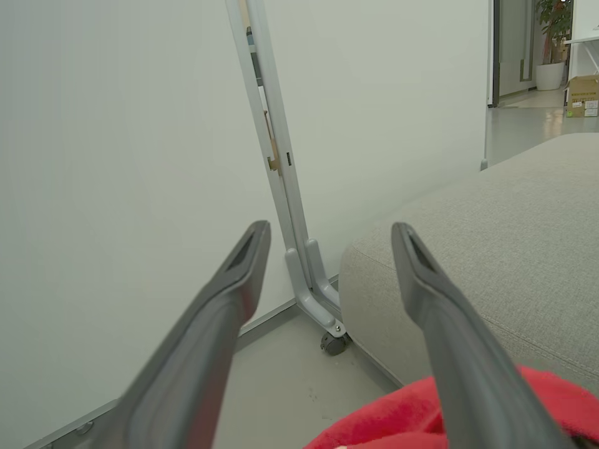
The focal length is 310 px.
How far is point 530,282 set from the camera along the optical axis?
1.291 ft

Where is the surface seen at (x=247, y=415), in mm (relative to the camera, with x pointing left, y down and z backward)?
(115, 427, -696)

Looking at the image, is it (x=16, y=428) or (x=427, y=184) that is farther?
(x=427, y=184)

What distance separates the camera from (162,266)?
70.1 cm

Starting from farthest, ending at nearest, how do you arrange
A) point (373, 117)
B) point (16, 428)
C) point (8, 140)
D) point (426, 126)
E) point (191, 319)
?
point (426, 126) > point (373, 117) > point (16, 428) > point (8, 140) > point (191, 319)

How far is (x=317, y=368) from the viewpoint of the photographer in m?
0.765

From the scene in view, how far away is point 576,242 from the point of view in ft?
1.407

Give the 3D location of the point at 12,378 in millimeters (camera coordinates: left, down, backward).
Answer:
(554, 299, -604)

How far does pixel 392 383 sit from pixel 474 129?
1.030 metres

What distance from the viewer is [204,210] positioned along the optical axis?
0.720 m

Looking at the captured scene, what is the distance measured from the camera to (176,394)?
6.0 centimetres

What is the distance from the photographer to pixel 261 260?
0.314ft

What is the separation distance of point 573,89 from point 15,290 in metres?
3.812

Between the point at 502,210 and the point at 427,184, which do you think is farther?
the point at 427,184

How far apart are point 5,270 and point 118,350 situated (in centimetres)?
27.1

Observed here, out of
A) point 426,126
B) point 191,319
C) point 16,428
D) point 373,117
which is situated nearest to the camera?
point 191,319

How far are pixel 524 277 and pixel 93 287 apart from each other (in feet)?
2.522

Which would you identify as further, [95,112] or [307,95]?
[307,95]

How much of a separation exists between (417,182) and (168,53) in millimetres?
857

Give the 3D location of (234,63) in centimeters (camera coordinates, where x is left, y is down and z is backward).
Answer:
(14.3, -35.7, -67.1)

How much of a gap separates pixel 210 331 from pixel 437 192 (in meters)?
0.759

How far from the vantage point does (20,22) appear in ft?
1.572

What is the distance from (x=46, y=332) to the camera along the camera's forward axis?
2.018 ft
